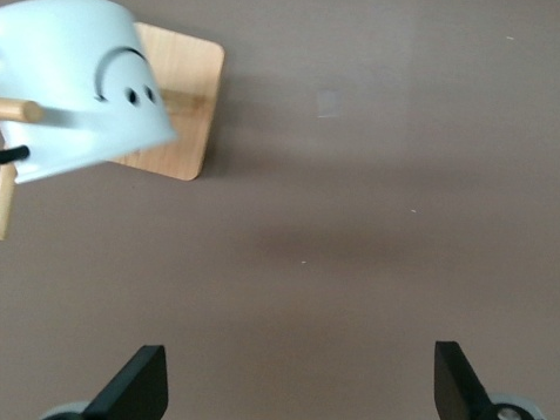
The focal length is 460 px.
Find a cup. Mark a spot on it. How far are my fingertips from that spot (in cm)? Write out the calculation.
Where the fingertips would meet: at (303, 354), depth ≈ 16.4 cm
Cup: at (66, 53), depth ≈ 23.8 cm
Forward = object depth - fingertip depth = 23.8 - 16.4 = 7.4 cm
Right of the fingertips ≈ -13.0 cm
Down from the fingertips ≈ -13.0 cm
Straight-line distance = √(forward² + right² + down²) = √(7.4² + (-13.0)² + (-13.0)²) = 19.8 cm
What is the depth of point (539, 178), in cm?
53.4
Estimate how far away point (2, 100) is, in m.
0.20
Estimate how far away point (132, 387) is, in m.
0.12
